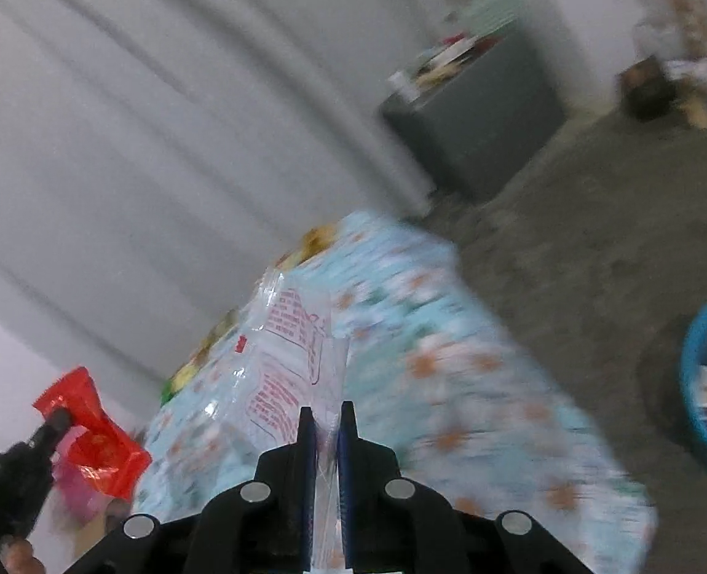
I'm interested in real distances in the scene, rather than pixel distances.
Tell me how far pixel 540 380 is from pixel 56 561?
5.501 ft

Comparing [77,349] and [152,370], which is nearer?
[77,349]

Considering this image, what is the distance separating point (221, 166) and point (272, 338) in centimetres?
108.7

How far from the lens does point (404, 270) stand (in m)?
0.415

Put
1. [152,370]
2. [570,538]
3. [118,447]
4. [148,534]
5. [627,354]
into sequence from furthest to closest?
[152,370], [627,354], [118,447], [570,538], [148,534]

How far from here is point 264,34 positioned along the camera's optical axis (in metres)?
0.905

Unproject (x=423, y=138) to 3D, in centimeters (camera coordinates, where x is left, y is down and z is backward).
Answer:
(-22.5, -46.8, -111.2)

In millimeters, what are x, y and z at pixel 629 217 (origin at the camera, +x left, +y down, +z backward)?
(-706, -195, -768)

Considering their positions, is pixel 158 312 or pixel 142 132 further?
pixel 158 312

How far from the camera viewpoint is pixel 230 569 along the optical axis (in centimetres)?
4.9

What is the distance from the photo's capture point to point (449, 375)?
0.282 metres

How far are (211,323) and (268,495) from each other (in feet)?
4.355

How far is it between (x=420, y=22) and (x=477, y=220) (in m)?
0.789

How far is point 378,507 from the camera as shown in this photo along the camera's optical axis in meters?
0.075

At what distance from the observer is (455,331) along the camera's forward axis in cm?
31.3

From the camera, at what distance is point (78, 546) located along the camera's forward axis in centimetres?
88.3

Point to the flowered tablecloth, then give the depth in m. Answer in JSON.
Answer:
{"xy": [506, 412], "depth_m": 0.234}

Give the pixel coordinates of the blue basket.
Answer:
(693, 369)

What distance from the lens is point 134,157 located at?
0.983 meters
